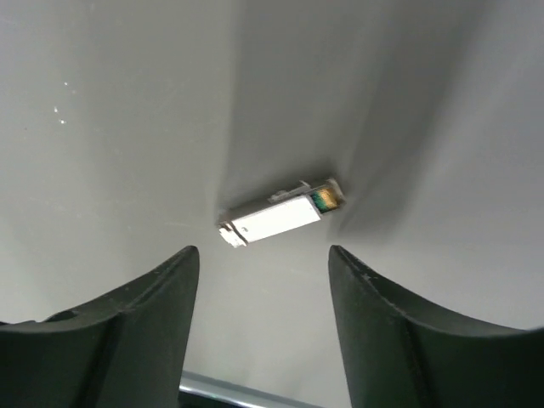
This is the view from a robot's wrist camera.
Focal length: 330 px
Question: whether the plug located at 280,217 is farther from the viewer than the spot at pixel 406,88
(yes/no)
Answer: yes

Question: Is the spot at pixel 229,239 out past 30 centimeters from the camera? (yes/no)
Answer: no

